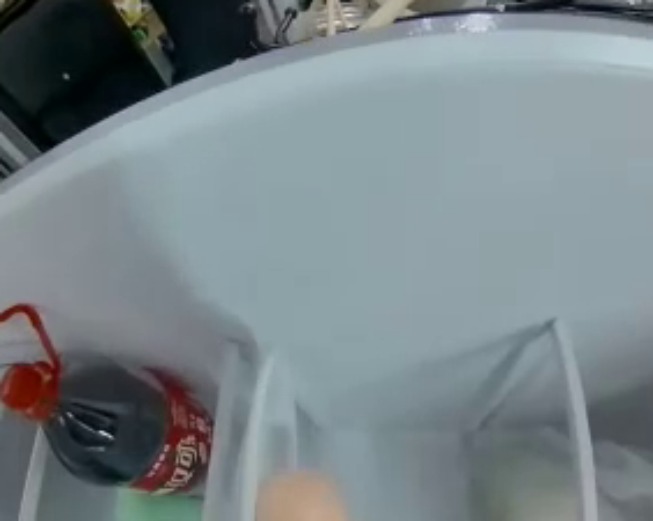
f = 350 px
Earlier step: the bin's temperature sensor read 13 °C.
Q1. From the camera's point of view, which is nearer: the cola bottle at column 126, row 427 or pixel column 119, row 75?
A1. Between the cola bottle at column 126, row 427 and pixel column 119, row 75, the one closer to the camera is the cola bottle at column 126, row 427.

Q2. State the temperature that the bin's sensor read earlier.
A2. The sensor read 13 °C.

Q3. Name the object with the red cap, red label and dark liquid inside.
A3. It is a bottle of cola.

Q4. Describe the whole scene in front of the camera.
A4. The camera looks down into a pale, smooth-walled container with thin upright dividers along the bottom of the view. A bottle of dark liquid with a red cap and red label lies in the left section, and a rounded peach-coloured object is partly visible at the bottom edge. Beyond the curved rim at the top there are dark items and some clutter.

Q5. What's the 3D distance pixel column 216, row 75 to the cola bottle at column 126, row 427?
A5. The 3D distance between pixel column 216, row 75 and the cola bottle at column 126, row 427 comes to 22.2 cm.

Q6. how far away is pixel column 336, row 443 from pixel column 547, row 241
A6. Going straight from pixel column 547, row 241 to pixel column 336, row 443 covers 34.1 cm.

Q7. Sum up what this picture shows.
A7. It shows the inside of a pale, divided container holding a bottle of dark drink and a few partly visible items.

